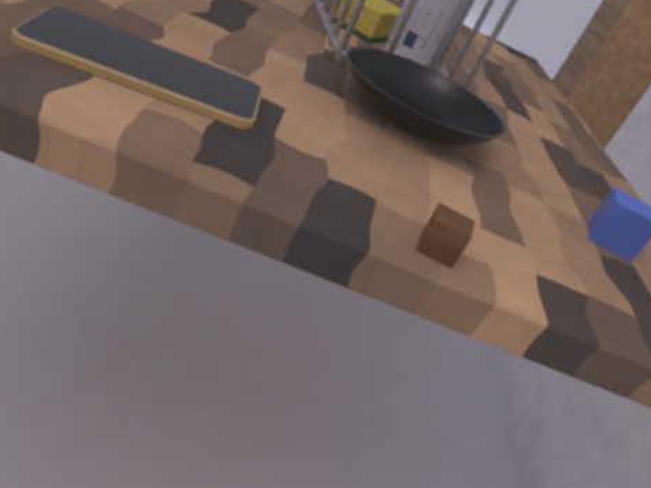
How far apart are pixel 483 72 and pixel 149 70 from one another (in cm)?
58.8

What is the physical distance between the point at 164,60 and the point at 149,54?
0.034ft

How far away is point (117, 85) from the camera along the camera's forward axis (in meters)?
0.370

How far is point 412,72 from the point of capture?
58.4 cm

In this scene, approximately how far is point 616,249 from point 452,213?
202 millimetres

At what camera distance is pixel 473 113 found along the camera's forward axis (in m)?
0.564

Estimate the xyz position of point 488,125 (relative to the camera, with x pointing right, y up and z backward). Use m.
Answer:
(0.154, 0.111, -0.541)

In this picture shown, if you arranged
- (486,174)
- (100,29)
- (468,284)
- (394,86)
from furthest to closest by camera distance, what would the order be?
(394,86)
(486,174)
(100,29)
(468,284)

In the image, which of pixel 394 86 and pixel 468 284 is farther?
pixel 394 86

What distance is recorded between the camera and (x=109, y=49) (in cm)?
38.7

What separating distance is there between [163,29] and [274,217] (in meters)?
0.242

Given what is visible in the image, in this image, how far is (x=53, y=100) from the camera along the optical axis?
32.6 cm

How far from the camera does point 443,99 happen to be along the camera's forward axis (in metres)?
0.581

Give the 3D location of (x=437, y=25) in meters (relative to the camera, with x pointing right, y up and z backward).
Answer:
(0.127, 0.246, -0.653)

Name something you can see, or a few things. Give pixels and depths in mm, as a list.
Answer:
- phone [139,66]: 385 mm
- bowl [422,98]: 580 mm
- block [445,235]: 339 mm
- cube [623,224]: 461 mm

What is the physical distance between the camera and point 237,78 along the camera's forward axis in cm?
43.3

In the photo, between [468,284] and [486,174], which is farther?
[486,174]

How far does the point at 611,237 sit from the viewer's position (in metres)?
0.468
